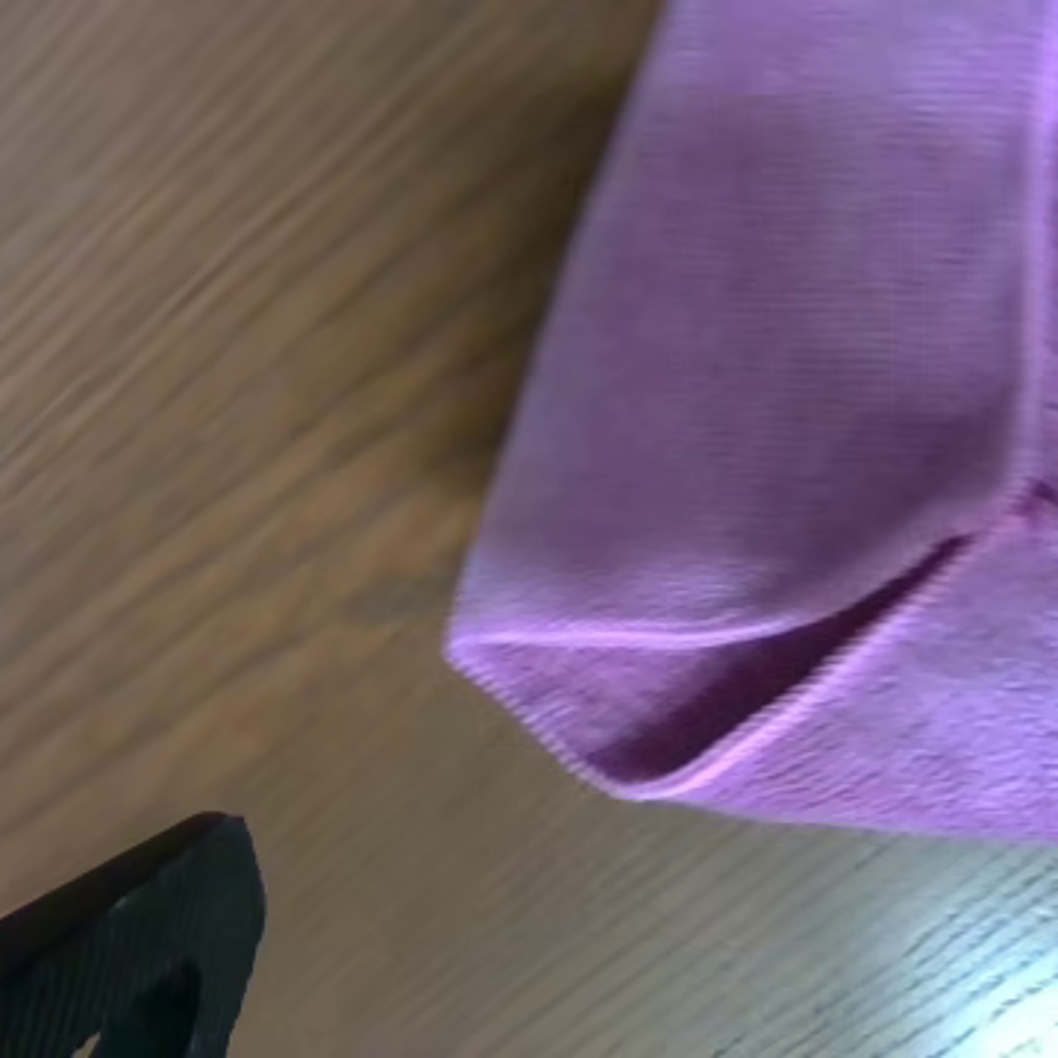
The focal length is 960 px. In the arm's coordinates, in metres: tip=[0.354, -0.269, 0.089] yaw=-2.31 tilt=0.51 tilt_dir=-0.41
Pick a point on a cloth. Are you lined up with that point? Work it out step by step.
Cloth: pixel (1050, 509)
Going straight down, the gripper lands at: (752, 721)
Offset right in the image ≈ 0.054 m
Offset up in the image ≈ 0.040 m
Image right, in the arm's axes = (cos(yaw), sin(yaw)) = (cos(-2.31), sin(-2.31)) = (-0.674, -0.739)
Image up, in the arm's axes = (-sin(yaw), cos(yaw)) = (0.739, -0.674)
Move = offset right * image right + offset up * image up = 0.054 * (-0.674, -0.739) + 0.040 * (0.739, -0.674) = (-0.007, -0.067) m
Goal = tip + move = (0.354, -0.269) + (-0.007, -0.067) = (0.347, -0.336) m
Length of the move = sqrt((-0.007)^2 + (-0.067)^2) = 0.067 m
Lined up (within 0.02 m)? 0.067 >= 0.02, so no
